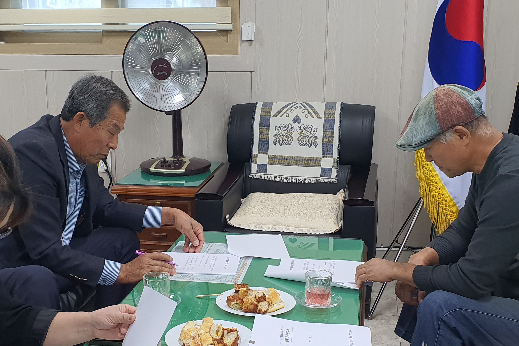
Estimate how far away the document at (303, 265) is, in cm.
230.9
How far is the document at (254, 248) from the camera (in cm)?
257.9
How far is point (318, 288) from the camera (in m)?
2.018
